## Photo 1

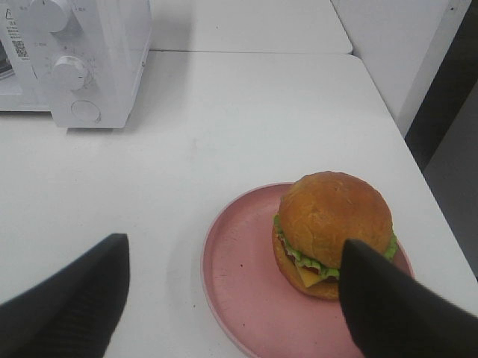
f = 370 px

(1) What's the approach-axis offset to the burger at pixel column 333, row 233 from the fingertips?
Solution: I'd say 16.9 cm.
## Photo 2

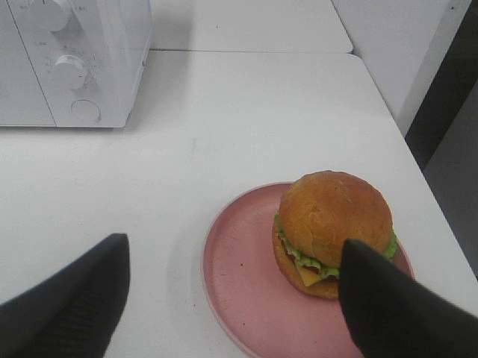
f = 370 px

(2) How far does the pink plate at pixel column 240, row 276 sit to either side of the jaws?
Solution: 0.5 cm right to line up with the pink plate at pixel column 240, row 276.
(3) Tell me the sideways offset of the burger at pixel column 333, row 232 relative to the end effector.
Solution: From here, 8.2 cm right.
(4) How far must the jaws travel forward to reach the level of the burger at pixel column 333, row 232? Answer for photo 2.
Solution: Approximately 16.9 cm.
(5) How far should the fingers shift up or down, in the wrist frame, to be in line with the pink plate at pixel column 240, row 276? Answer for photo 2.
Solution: Roughly 16.6 cm down.
